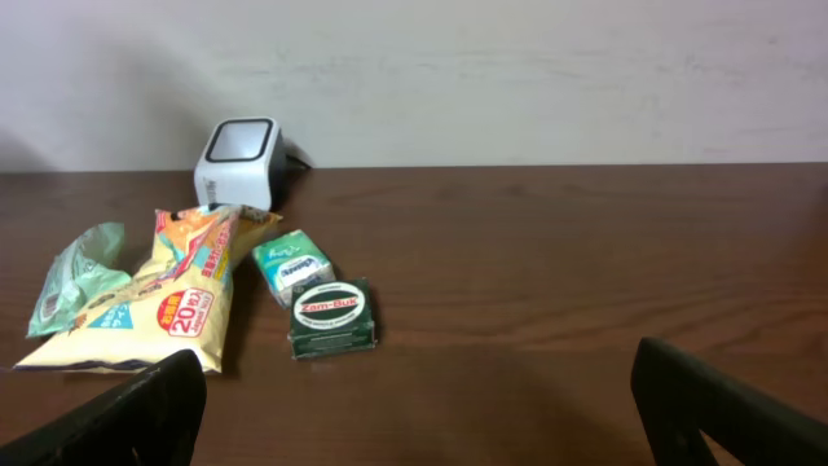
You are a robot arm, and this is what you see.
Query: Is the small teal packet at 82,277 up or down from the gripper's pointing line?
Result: Down.
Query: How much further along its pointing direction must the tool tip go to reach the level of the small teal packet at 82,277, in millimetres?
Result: Approx. 224 millimetres.
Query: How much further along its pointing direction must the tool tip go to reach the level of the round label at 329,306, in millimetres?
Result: Approx. 200 millimetres.
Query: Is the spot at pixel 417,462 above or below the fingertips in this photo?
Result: Below.
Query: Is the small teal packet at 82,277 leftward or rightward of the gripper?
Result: Left.
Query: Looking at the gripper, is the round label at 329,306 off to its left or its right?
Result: Left.
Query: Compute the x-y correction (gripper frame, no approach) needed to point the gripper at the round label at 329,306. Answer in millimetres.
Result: 64 millimetres left; 117 millimetres down.
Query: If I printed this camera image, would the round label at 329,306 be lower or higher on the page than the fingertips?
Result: Higher.
